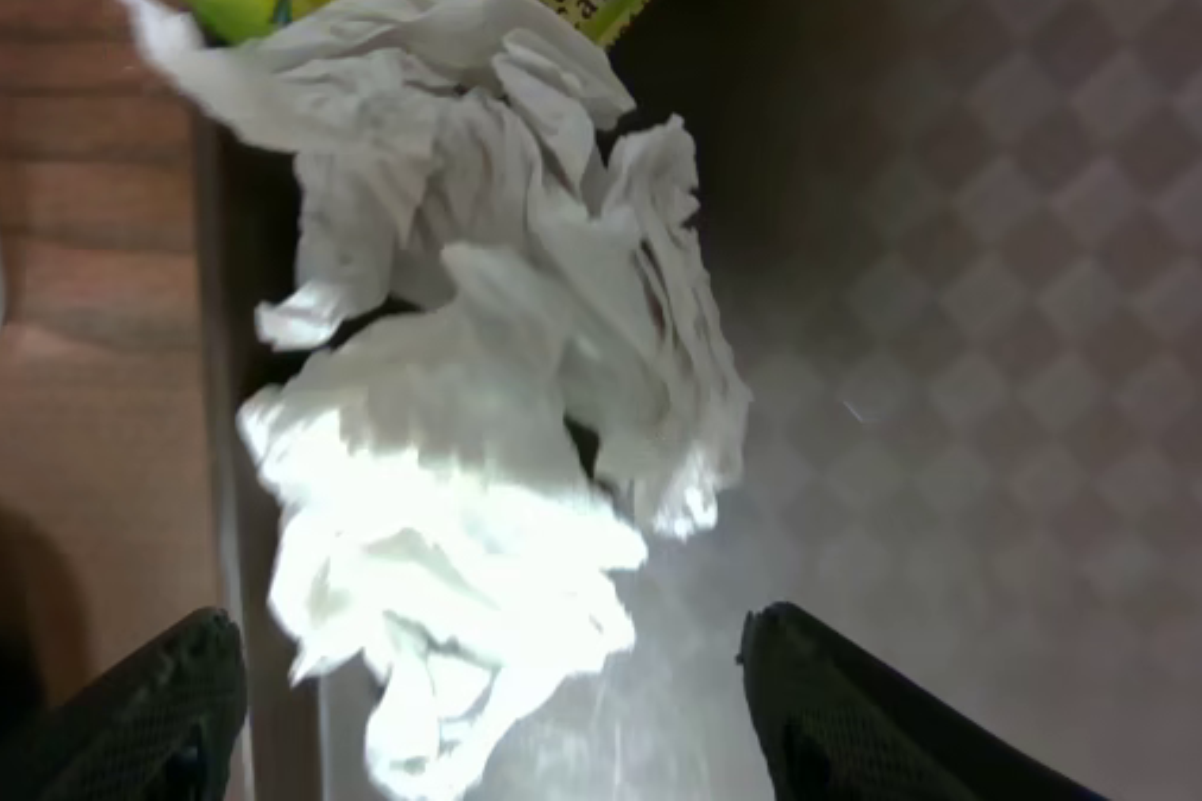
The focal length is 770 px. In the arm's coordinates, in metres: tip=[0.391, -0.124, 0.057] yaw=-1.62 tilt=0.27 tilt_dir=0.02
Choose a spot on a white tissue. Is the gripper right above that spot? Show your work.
White tissue: at (412, 481)
Spot straight below the gripper: (484, 552)
Error right in the image ≈ -0.011 m
Error up in the image ≈ 0.013 m
Image right, in the arm's axes = (cos(yaw), sin(yaw)) = (cos(-1.62), sin(-1.62)) = (-0.049, -0.999)
Image up, in the arm's axes = (-sin(yaw), cos(yaw)) = (0.999, -0.049)
Move = error right * image right + error up * image up = -0.011 * (-0.049, -0.999) + 0.013 * (0.999, -0.049) = (0.014, 0.010) m
New position = tip + move = (0.391, -0.124) + (0.014, 0.010) = (0.405, -0.114) m
Length of the move = sqrt(0.014^2 + 0.010^2) = 0.017 m
Lined up (within 0.02 m)? 0.017 < 0.02, so yes
